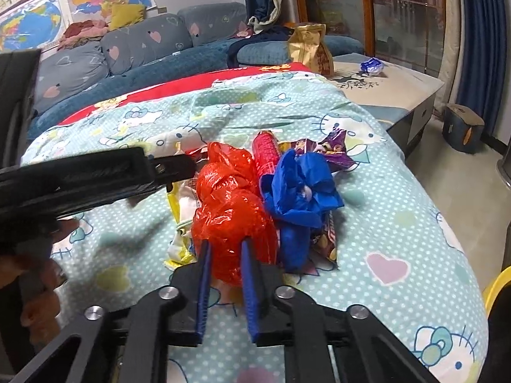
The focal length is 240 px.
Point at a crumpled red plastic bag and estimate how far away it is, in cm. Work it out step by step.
Position in the image: (230, 208)
Edge pixels: (191, 231), (264, 208)
Size in the image = sqrt((264 - 191)**2 + (231 - 208)**2) = 77 px
Actual size ~ 4.5 cm
Depth = focal length * actual size / size in the image = 240 * 4.5 / 77 = 14.0 cm
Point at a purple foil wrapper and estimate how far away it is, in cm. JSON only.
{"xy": [332, 149], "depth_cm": 19.8}
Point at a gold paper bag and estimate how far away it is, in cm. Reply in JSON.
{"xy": [312, 48], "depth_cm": 80.0}
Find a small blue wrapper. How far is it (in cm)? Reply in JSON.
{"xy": [373, 66], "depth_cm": 85.6}
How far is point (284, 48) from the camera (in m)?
1.447
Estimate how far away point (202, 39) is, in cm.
233.7
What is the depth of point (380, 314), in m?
0.113
